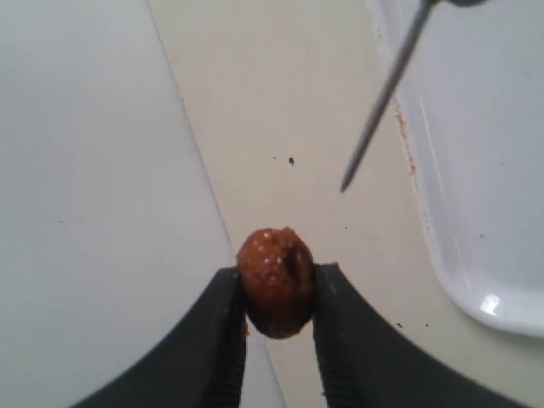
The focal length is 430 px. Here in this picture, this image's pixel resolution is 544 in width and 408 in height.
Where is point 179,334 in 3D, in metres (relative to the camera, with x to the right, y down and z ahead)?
(-0.018, 0.025, 0.085)

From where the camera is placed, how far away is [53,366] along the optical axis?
29.0cm

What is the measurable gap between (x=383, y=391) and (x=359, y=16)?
0.21m

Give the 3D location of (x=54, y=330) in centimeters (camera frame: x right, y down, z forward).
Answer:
(-14.3, 8.3, 29.2)

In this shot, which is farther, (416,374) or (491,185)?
(491,185)

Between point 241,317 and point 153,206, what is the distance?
0.840ft

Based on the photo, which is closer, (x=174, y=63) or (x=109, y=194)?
(x=109, y=194)

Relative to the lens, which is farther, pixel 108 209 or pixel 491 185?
pixel 108 209

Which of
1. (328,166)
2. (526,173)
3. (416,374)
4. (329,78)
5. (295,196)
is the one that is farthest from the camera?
(295,196)

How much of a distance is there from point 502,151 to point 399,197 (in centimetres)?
6.2

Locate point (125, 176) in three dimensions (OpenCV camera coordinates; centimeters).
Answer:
(-11.4, -2.1, 33.8)

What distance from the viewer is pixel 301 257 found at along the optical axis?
0.11 metres

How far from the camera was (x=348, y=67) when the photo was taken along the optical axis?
0.24 m

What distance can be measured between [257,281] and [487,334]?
0.588 feet

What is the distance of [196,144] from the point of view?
1.253 feet

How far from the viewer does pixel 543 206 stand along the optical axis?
0.631 ft

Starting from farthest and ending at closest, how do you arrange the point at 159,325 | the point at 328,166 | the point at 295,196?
the point at 159,325, the point at 295,196, the point at 328,166

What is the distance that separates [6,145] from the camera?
0.936 ft

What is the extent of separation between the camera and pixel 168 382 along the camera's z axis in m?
0.07

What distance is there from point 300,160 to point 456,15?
0.13 metres

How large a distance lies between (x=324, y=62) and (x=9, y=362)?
0.865ft

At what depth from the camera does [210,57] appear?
0.33 metres

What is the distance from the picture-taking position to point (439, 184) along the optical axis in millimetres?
222
